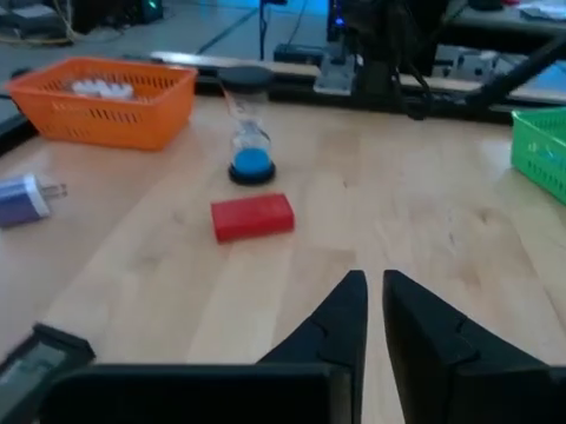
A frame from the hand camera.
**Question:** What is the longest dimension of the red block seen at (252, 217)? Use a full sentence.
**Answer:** The physical length of the red block seen at (252, 217) comes to roughly 6.0 cm.

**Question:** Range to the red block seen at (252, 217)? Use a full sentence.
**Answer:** The camera is separated from the red block seen at (252, 217) by 29.5 cm.

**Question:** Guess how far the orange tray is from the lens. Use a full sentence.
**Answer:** The distance between the lens and the orange tray is 36.5 cm.

